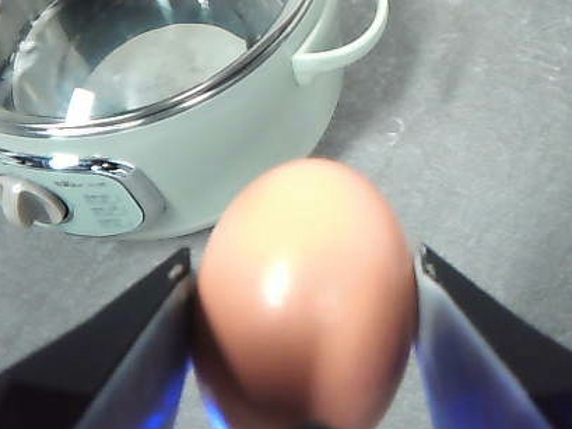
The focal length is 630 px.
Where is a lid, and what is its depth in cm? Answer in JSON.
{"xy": [23, 39], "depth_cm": 43.4}
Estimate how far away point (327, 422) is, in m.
0.100
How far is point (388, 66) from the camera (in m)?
0.462
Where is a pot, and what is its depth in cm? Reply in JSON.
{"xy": [113, 87], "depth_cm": 44.7}
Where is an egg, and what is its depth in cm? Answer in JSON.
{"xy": [306, 287], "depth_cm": 10.4}
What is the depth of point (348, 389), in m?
0.101
